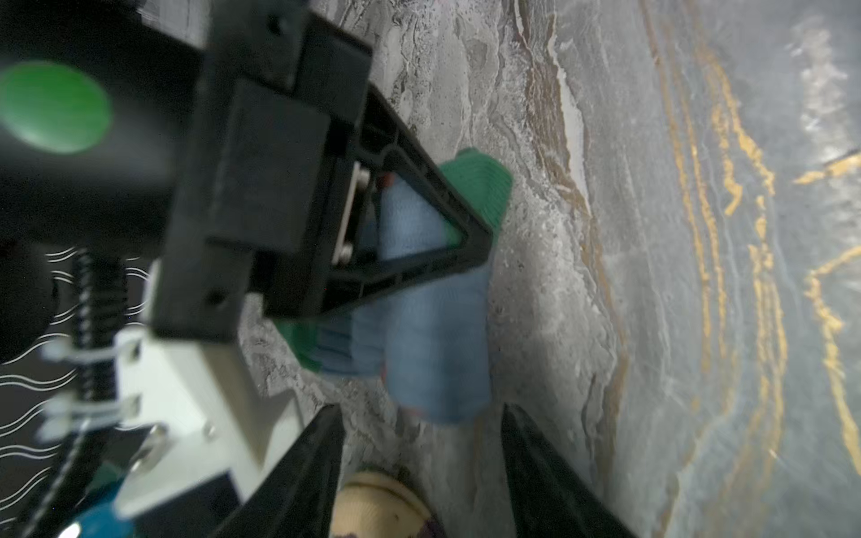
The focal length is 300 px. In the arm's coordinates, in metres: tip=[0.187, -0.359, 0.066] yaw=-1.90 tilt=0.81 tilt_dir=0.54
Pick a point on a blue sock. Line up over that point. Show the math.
Blue sock: at (438, 335)
Going straight down, the gripper lands at: (477, 388)
Gap right in the picture ≈ -0.011 m
Gap up in the picture ≈ 0.022 m
Picture right, in the arm's axes = (cos(yaw), sin(yaw)) = (cos(-1.90), sin(-1.90)) = (-0.323, -0.946)
Picture up, in the arm's axes = (-sin(yaw), cos(yaw)) = (0.946, -0.323)
Move = gap right × picture right + gap up × picture up = -0.011 × (-0.323, -0.946) + 0.022 × (0.946, -0.323) = (0.024, 0.003) m
Goal = tip + move = (0.187, -0.359) + (0.024, 0.003) = (0.211, -0.356) m
Distance to move = √(0.024² + 0.003²) = 0.024 m
Lined up already (within 0.02 m)? 0.024 ≥ 0.02, so no
